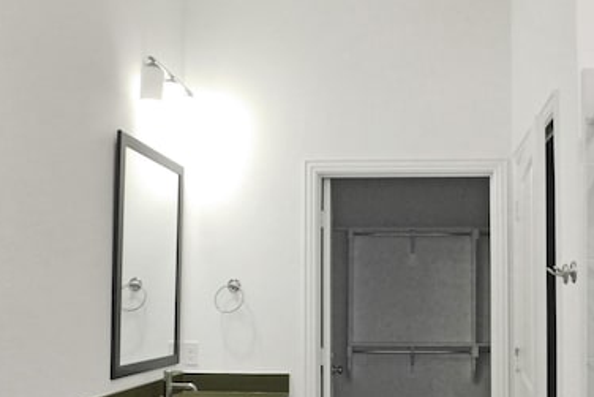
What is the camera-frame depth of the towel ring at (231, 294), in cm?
350.0
